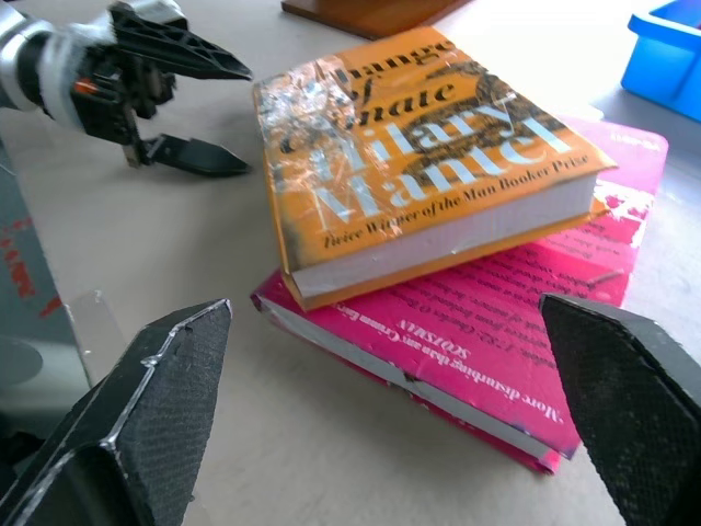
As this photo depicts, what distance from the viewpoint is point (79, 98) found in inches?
10.61

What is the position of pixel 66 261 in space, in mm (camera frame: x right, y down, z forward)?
(-185, -1, 283)

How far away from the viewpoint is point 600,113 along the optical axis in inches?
12.44

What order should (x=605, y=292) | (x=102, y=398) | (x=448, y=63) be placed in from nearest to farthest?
(x=102, y=398) < (x=605, y=292) < (x=448, y=63)

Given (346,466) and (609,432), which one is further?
(346,466)

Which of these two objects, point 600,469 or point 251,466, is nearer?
point 600,469

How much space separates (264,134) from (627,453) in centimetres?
23.2

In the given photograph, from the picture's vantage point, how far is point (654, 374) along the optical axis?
6.4 centimetres

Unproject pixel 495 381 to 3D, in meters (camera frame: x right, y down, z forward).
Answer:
(0.057, 0.045, 0.163)

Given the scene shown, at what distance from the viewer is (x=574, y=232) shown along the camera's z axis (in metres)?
0.204

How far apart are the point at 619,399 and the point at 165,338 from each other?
7.7cm

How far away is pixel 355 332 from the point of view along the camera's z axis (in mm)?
185

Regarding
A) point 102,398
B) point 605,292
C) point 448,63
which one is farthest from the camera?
point 448,63

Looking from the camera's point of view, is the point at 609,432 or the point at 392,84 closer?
the point at 609,432

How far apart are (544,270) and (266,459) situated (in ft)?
0.495

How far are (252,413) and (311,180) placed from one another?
0.383 feet

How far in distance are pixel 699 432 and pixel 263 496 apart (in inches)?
6.61

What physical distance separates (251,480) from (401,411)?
0.072 meters

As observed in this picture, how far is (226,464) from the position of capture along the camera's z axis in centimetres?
19.1

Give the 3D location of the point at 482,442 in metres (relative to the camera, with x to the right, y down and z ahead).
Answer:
(0.058, 0.075, 0.179)

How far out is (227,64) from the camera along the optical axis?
0.269 m

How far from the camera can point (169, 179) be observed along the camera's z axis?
32.0 centimetres

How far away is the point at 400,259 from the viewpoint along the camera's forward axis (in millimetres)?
186
